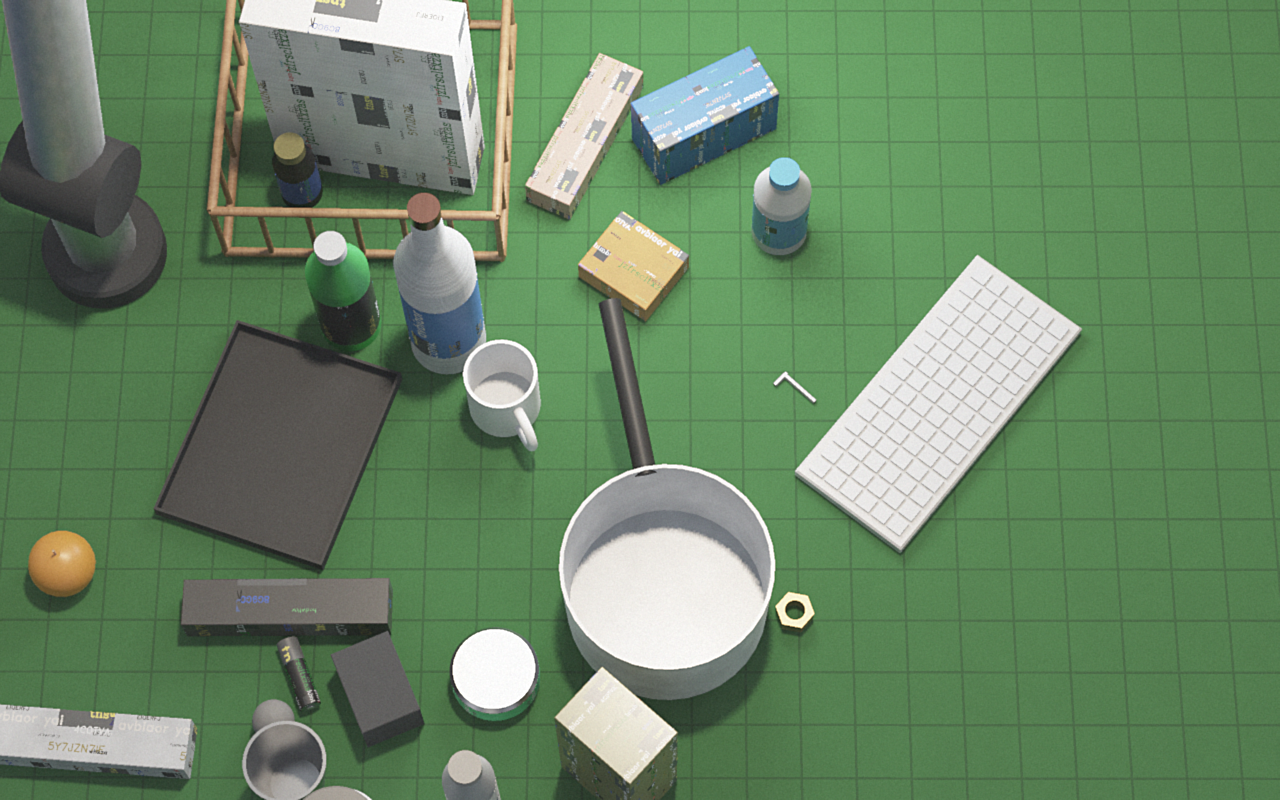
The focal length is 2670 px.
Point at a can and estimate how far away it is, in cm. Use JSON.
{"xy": [494, 674], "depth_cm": 252.4}
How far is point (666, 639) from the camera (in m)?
2.568
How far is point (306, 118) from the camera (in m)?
2.658
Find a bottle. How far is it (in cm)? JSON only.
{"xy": [469, 778], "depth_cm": 236.8}
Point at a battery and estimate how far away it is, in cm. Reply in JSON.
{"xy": [298, 674], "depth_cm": 254.0}
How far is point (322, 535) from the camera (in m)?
2.612
